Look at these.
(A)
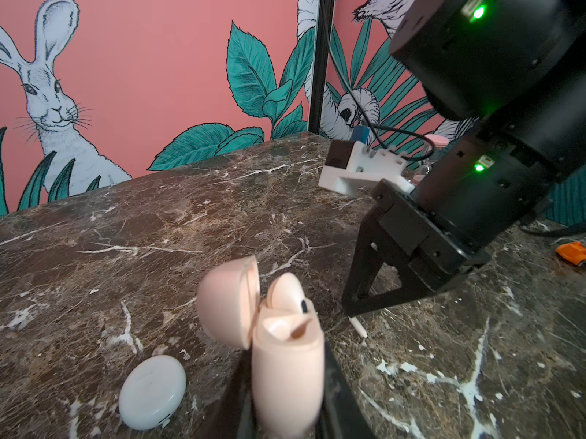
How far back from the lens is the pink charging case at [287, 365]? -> 64 millimeters
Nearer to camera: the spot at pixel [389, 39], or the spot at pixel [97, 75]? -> the spot at pixel [97, 75]
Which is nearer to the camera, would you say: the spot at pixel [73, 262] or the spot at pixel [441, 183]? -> the spot at pixel [441, 183]
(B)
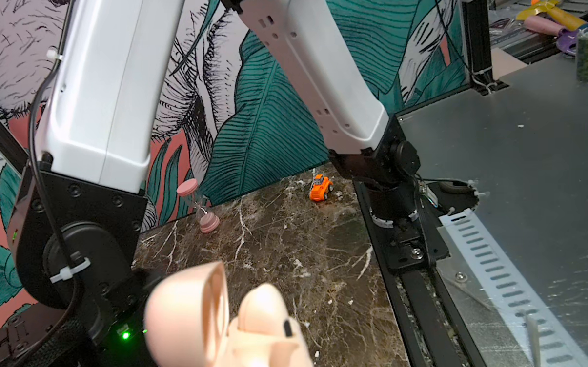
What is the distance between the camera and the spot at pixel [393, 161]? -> 410 millimeters
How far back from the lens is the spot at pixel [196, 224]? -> 706 millimeters
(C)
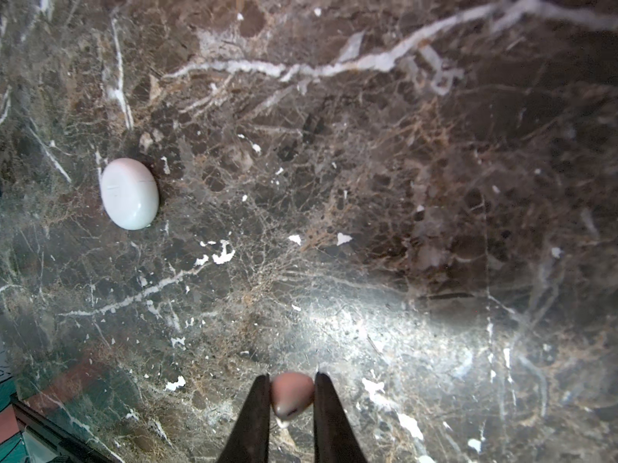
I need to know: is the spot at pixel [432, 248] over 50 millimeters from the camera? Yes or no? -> yes
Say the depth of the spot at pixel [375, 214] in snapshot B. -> 476 millimeters
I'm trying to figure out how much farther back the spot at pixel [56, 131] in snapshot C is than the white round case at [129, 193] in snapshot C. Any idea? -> 60 millimeters
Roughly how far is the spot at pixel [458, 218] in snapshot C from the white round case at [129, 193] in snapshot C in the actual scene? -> 202 millimeters
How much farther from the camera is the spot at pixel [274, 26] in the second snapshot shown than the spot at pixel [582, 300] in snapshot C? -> 186 millimeters
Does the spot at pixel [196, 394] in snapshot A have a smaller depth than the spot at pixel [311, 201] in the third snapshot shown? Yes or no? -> no
